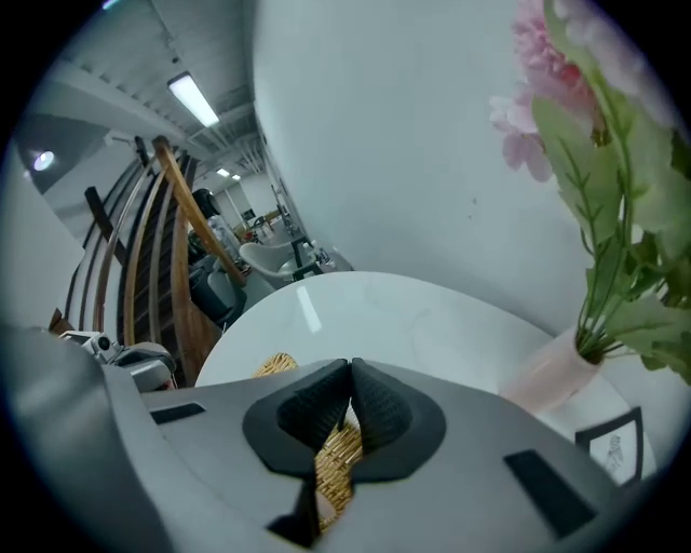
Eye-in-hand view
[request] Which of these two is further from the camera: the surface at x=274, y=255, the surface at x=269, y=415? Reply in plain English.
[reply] Of the surface at x=274, y=255 and the surface at x=269, y=415, the one farther from the camera is the surface at x=274, y=255.
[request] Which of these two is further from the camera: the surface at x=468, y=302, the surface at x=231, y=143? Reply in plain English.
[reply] Of the surface at x=468, y=302 and the surface at x=231, y=143, the one farther from the camera is the surface at x=231, y=143.
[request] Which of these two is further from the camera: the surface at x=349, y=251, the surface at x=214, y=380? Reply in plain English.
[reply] Of the surface at x=349, y=251 and the surface at x=214, y=380, the one farther from the camera is the surface at x=349, y=251.
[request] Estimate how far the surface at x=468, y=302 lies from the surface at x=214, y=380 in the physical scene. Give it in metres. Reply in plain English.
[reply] From the surface at x=214, y=380 to the surface at x=468, y=302 it is 0.527 metres.
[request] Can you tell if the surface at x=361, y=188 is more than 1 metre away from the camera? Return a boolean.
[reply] False
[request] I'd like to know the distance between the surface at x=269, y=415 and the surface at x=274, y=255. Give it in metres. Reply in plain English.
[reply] The direct distance between the surface at x=269, y=415 and the surface at x=274, y=255 works out to 1.142 metres.
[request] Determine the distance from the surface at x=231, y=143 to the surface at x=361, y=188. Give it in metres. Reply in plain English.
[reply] Between the surface at x=231, y=143 and the surface at x=361, y=188, the distance is 4.219 metres.
